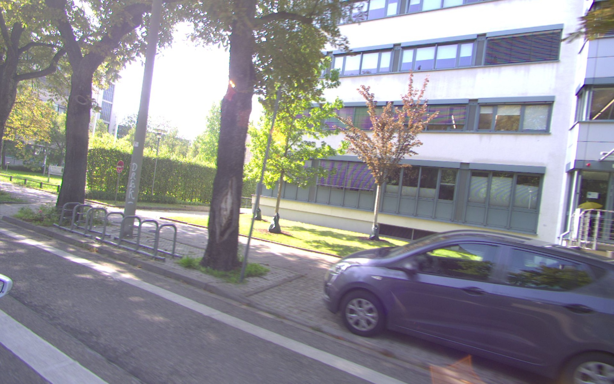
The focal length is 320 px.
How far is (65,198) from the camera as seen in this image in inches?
348

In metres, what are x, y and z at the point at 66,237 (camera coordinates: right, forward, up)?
(-5.56, 7.24, -0.82)

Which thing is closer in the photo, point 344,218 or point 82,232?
point 82,232

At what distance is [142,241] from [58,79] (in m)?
10.1

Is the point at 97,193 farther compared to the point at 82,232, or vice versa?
the point at 97,193

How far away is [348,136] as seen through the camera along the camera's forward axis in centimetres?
1485

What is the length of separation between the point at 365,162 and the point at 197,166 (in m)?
13.5

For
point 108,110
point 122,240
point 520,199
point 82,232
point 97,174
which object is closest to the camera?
point 122,240

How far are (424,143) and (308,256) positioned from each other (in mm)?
10330

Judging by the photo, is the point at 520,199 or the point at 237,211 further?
the point at 520,199

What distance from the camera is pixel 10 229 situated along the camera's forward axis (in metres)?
7.65

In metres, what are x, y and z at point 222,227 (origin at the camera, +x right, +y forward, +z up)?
(-1.63, 5.97, -0.49)

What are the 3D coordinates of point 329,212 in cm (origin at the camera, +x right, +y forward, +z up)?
(124, 1838, -70)

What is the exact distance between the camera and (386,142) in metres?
13.9

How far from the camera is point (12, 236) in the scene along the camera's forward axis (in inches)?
268

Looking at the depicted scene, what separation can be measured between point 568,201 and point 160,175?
2147 centimetres

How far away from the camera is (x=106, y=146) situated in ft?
58.4

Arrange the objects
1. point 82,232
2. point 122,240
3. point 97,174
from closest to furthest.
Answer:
point 122,240, point 82,232, point 97,174

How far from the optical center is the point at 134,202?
8119 mm

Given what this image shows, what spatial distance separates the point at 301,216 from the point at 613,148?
14131 mm

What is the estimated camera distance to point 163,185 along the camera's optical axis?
2072 cm

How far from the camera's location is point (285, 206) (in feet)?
65.0

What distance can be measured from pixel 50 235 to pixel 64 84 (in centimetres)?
951
